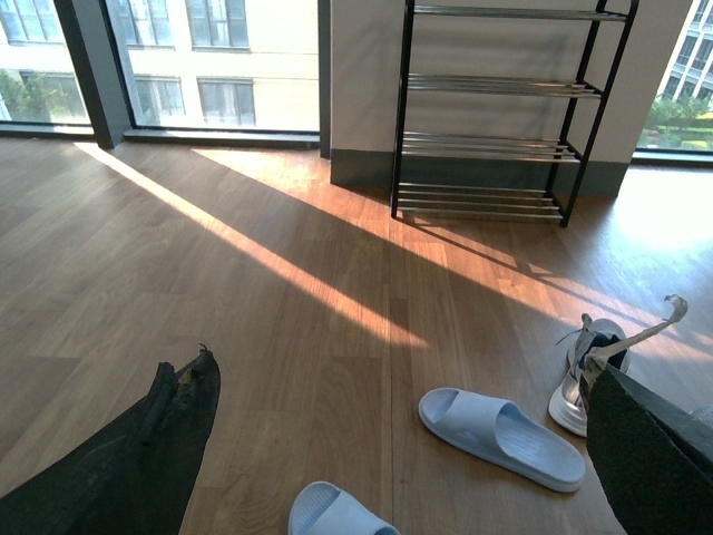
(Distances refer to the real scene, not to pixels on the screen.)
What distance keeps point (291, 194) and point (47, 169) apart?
2.879ft

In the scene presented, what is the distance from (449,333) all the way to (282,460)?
0.39 metres

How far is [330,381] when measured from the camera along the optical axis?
2.445 feet

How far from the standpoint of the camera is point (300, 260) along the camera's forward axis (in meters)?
1.06

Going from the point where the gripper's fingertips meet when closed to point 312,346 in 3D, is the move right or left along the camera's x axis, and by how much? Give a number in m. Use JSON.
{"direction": "left", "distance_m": 0.088}

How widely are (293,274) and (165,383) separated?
0.93 m

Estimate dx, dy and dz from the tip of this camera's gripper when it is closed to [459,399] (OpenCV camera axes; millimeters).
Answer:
(150, 172, 581)

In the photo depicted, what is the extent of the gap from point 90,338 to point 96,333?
13 millimetres

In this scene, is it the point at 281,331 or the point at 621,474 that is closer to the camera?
the point at 621,474

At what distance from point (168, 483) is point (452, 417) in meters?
0.64

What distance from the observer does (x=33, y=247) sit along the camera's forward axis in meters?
1.09

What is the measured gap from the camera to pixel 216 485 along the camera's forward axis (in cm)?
60.4

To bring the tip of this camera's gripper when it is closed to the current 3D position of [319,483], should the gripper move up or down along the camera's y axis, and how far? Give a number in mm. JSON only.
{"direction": "down", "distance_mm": 255}

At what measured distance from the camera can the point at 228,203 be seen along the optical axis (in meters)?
1.31

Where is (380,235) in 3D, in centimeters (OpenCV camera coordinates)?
(6.4, -10.0, 117.1)

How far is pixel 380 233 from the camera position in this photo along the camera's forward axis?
1.18 metres

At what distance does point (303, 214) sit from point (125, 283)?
498 millimetres

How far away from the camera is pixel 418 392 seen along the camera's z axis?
0.74m

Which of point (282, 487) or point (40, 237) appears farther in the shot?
point (40, 237)

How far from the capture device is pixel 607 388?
0.09 meters

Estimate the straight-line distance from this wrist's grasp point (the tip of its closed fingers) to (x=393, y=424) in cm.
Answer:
61.6

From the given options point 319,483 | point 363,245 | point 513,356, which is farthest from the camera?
point 363,245

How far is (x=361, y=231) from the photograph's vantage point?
1186 millimetres

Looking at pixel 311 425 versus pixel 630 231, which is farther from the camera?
pixel 630 231

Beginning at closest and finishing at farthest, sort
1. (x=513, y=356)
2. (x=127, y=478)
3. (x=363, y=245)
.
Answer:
(x=127, y=478) < (x=513, y=356) < (x=363, y=245)

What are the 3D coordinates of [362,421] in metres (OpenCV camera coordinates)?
(0.010, 0.227, 0.681)

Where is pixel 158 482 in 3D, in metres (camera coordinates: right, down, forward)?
(-0.034, 0.036, 0.076)
